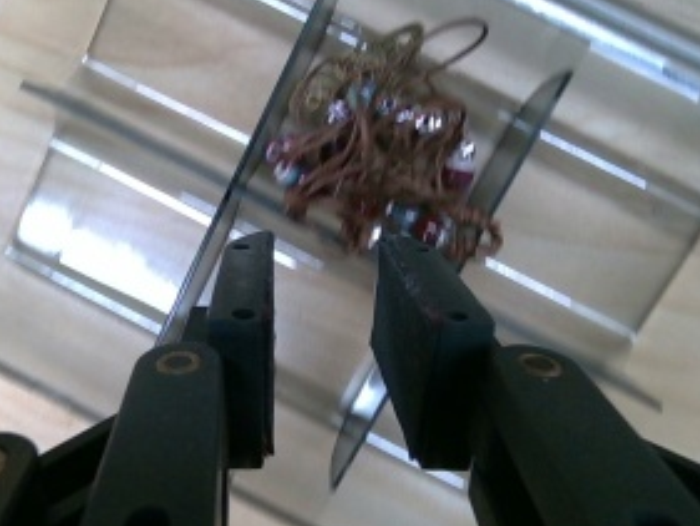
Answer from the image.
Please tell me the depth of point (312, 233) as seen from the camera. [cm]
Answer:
Approx. 15.9cm.
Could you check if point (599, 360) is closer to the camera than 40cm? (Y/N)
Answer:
Y.
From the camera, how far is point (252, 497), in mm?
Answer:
Approx. 173mm.
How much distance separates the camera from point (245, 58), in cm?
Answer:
Approx. 15.0cm.
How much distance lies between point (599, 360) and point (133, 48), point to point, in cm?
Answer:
Approx. 16.2cm.
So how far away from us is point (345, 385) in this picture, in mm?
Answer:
Approx. 167mm.
